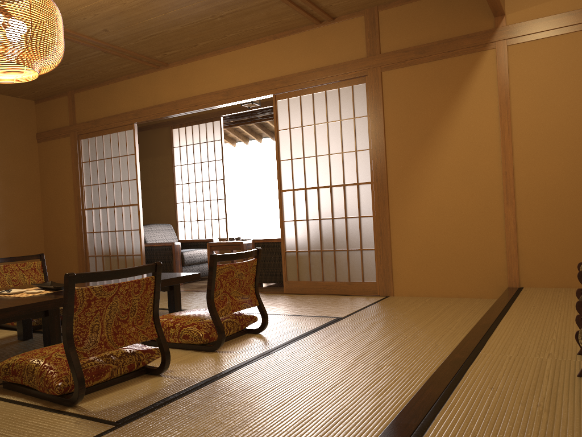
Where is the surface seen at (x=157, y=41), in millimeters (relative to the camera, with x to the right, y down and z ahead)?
(-1291, -1799, 4859)

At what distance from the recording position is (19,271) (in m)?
4.25

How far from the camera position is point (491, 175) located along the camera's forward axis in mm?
3934

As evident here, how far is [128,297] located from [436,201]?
9.06 ft

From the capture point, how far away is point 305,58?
185 inches

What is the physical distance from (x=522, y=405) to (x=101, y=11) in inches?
163

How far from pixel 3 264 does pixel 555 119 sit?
6.21m

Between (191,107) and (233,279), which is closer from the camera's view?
(233,279)

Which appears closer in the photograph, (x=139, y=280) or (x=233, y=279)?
(x=139, y=280)

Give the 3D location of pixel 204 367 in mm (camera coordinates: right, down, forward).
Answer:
(-429, 691, 2513)

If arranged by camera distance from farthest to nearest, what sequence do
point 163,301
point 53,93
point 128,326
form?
1. point 53,93
2. point 163,301
3. point 128,326

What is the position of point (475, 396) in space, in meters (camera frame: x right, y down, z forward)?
(0.60, 0.55, 1.65)

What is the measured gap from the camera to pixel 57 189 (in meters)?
6.58

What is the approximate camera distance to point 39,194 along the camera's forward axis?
6.73 metres

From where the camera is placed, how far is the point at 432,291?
13.8 ft

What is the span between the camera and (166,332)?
2928 millimetres

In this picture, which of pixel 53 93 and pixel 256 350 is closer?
pixel 256 350

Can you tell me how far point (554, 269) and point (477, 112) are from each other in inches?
52.3

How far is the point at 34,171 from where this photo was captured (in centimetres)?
669

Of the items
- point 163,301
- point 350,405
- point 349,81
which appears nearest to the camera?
point 350,405

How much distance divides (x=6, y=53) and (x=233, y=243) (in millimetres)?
3411

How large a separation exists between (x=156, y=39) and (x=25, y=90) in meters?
2.46

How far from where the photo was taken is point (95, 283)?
345cm
